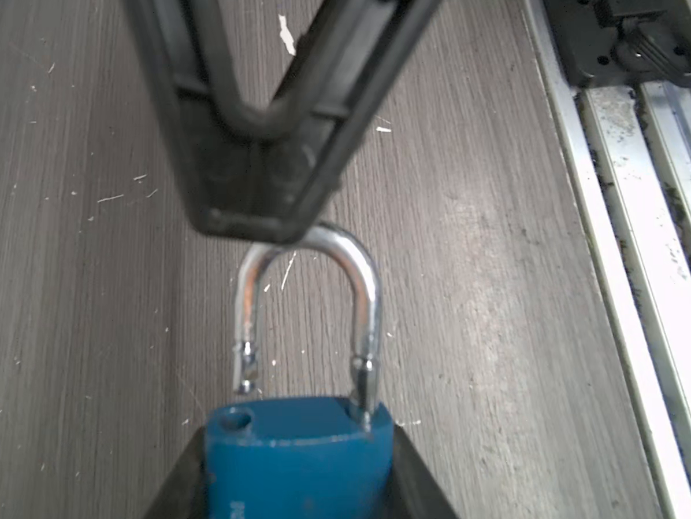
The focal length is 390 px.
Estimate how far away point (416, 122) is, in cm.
23.4
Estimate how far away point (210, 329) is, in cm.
21.0
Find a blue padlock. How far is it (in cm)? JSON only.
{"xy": [295, 455], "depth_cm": 7.3}
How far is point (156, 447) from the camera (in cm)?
19.6
